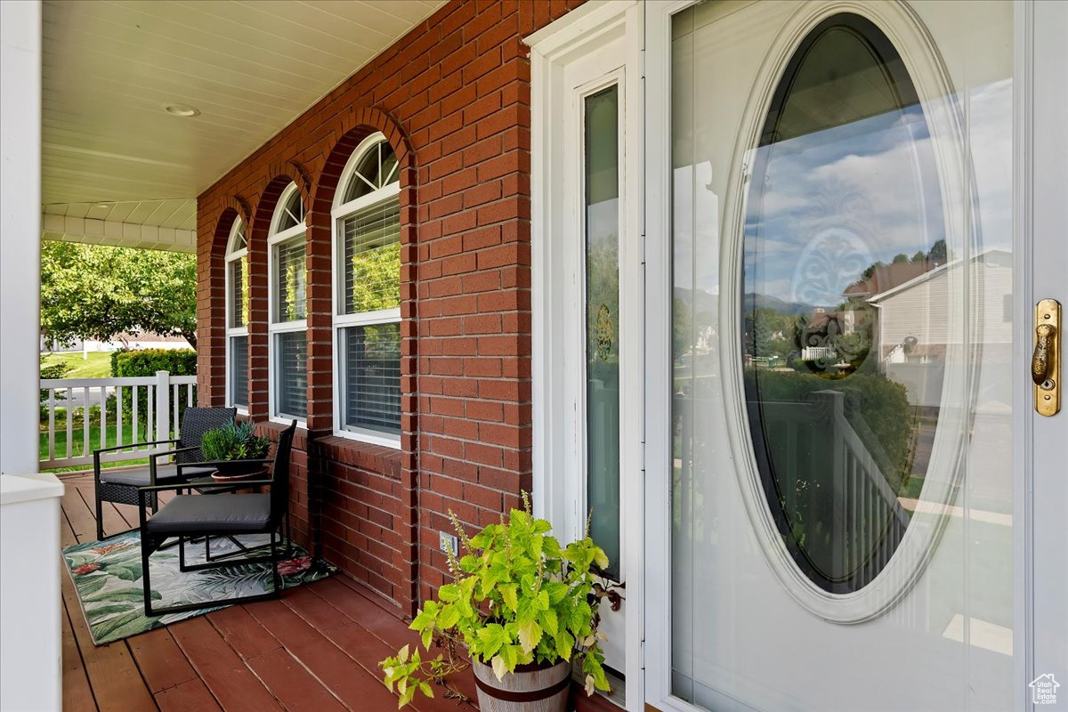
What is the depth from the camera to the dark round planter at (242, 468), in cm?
350.4
